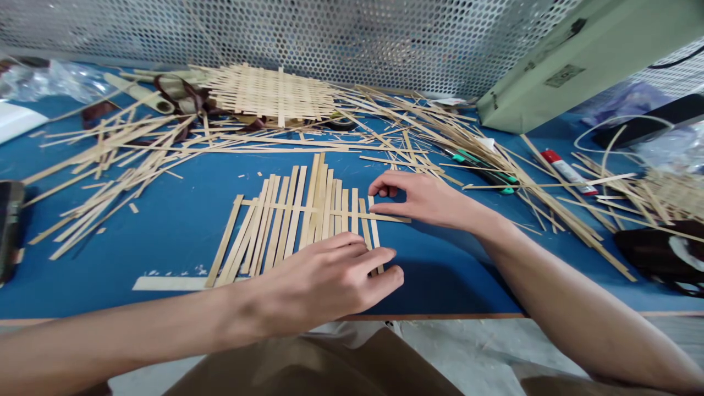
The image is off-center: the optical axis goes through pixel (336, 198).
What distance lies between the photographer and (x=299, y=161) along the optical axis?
0.30 meters

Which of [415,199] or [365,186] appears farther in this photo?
[365,186]

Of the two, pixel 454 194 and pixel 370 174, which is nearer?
pixel 454 194

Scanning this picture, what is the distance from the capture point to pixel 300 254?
0.549 ft

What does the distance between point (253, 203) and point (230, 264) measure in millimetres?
107

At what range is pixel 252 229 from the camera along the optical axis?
23.4 cm

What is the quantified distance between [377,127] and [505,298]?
0.42m

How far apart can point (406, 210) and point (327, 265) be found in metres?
0.14

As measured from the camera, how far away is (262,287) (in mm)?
145

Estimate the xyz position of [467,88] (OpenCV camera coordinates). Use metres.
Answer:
(0.318, -0.354, 0.420)

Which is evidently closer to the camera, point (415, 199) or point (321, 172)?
point (415, 199)

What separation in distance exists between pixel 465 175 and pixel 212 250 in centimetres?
43.1

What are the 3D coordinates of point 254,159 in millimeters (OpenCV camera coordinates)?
(-139, -88, 297)

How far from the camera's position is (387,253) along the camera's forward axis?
0.17 m

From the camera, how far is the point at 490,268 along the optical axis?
238mm

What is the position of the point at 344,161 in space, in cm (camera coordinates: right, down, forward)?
(1.5, -8.7, 31.1)

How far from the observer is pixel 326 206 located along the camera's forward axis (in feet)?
0.85

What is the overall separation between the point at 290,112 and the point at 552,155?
54.1cm

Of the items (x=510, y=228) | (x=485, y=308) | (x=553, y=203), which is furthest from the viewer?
(x=553, y=203)

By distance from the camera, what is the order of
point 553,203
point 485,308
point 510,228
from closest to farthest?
point 510,228 → point 485,308 → point 553,203

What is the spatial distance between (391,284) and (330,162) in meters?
0.25

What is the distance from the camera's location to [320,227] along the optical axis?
0.792ft

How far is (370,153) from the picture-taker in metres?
0.33
